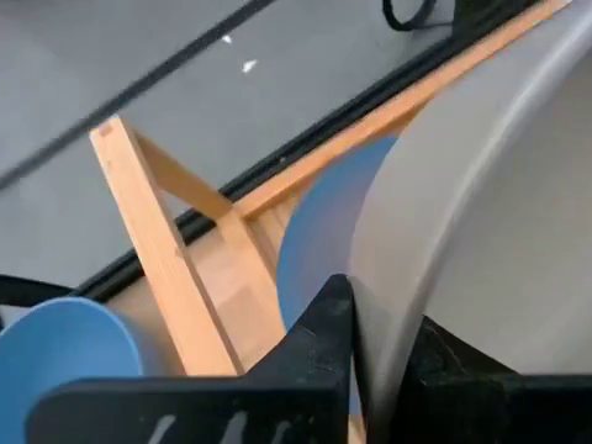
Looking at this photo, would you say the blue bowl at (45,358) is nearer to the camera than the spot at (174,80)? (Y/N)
Y
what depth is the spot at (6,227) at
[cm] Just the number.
154.9
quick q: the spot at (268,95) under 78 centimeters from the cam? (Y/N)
N
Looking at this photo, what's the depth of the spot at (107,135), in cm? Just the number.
20.8
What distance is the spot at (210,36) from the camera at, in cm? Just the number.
156.0
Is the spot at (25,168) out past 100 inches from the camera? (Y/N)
N
